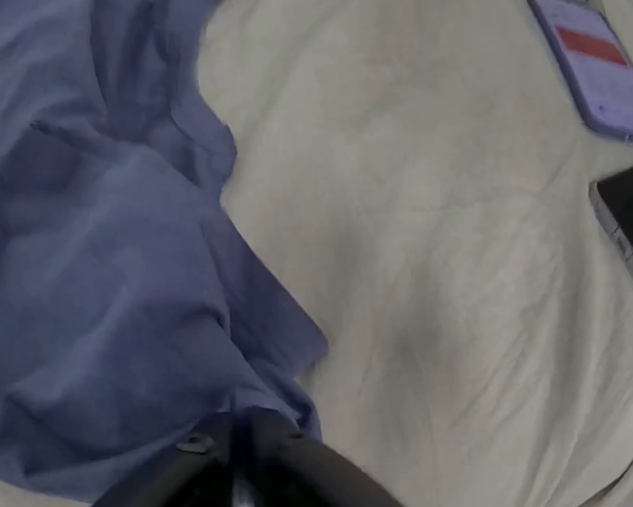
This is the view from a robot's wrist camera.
Question: Does point (357,274) sit beyond the 10 in mark from the camera? Write 1 for yes and 0 for no.
Answer: 0

Question: Quick one: depth of point (240,306)? Reply in plain English.
Answer: Estimated at 6 in.

Question: Which sits further from the lens, point (423,19) or point (599,319)? Reply in plain English.
Answer: That would be point (423,19).

Question: Point (562,76) farther than point (328,272) by? Reply in plain English.
Answer: Point (562,76) is farther by 3 in.

Question: From the camera, how far is point (454,355)? Reply in plain English.
Answer: Estimated at 6 in.

Question: Judging from the image, how far is point (599,319) from point (454,355)? Reply in plain English.
Answer: My estimate is 3 in.

Question: Length of the straight line joining point (562,76) and point (328,272)? Reply in plain English.
Answer: Around 9 in, point to point.

